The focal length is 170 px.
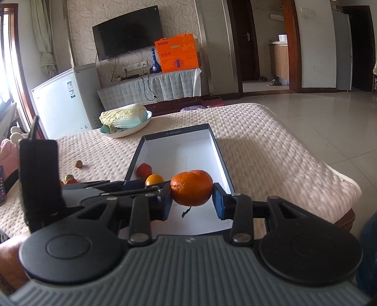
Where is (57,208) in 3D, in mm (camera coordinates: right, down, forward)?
(-106, 50, 102)

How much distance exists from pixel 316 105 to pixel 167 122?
210.6 cm

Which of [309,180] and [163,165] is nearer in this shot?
[309,180]

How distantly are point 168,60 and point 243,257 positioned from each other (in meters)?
1.886

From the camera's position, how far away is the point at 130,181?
0.765 feet

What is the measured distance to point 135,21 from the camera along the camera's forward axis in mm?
1686

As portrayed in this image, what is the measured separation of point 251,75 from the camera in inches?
126.33

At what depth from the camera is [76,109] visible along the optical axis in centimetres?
167.2

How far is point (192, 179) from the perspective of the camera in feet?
0.429

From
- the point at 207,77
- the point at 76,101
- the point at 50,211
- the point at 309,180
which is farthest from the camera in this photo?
the point at 207,77

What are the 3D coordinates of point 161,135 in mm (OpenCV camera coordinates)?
(-75, -24, 439)

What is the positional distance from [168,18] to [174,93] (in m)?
1.034

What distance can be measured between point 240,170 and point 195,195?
21.7cm

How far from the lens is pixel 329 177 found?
0.240m

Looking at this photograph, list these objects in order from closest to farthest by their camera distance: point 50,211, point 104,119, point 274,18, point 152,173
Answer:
point 50,211 → point 152,173 → point 104,119 → point 274,18

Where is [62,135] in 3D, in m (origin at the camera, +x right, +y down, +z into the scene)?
(-1.671, -0.116, 1.833)

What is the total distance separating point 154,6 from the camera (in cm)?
159.6

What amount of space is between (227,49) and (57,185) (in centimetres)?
226.7

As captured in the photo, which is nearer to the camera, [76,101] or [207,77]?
[76,101]

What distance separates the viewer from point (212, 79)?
6.965 feet

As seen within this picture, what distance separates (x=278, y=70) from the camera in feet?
9.198

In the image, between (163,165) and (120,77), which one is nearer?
(163,165)

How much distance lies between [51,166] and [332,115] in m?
2.262
